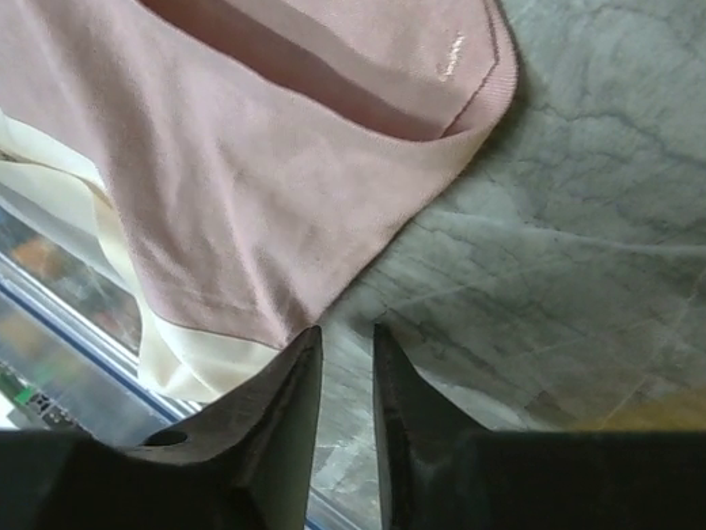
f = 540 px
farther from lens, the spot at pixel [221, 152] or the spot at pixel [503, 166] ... The spot at pixel [221, 152]
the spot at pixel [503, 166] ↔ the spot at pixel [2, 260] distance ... 0.364m
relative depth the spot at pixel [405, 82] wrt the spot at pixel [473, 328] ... -0.034m
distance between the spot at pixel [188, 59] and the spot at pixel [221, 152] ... 0.020m
